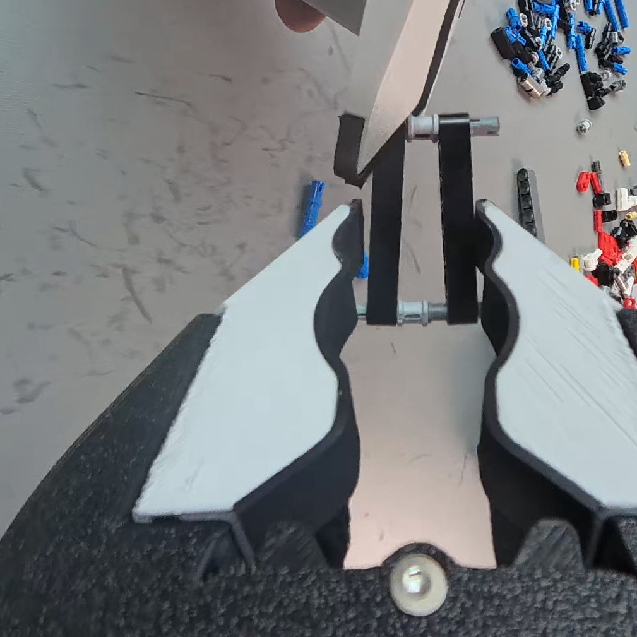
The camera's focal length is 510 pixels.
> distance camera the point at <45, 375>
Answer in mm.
I'd estimate 155 mm.
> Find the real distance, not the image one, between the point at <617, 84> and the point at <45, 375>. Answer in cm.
Roughly 37.7 cm.
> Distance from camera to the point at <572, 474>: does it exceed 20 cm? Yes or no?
no
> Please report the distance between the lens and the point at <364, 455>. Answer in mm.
Somewhere near 215 mm.
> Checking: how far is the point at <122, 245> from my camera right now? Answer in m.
Somewhere near 0.162 m.
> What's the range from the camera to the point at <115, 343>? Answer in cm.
16.4 cm from the camera.
